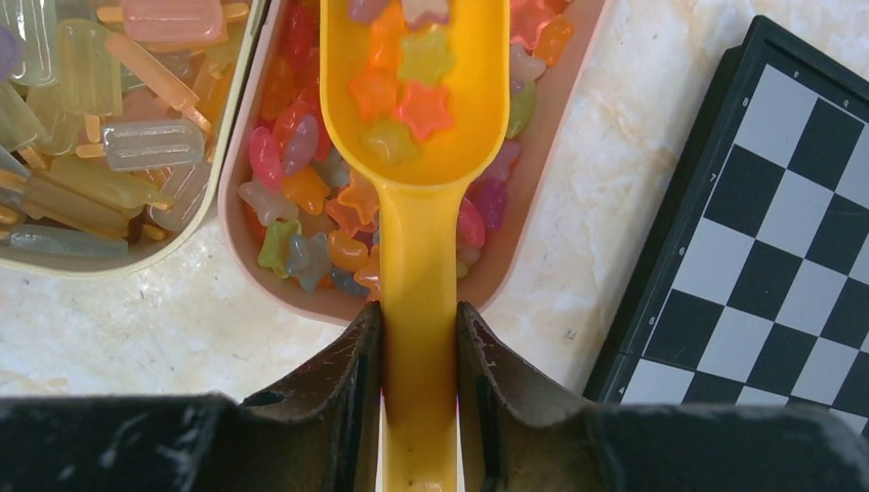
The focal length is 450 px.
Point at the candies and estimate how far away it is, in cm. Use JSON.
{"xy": [298, 196], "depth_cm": 15.4}
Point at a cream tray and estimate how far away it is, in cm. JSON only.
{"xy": [123, 261], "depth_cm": 13.1}
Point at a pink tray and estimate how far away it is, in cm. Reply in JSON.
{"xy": [521, 200], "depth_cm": 16.3}
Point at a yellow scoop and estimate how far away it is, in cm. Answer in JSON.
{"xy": [415, 134], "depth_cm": 14.0}
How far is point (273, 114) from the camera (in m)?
0.14
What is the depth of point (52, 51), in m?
0.13
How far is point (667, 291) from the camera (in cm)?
20.8
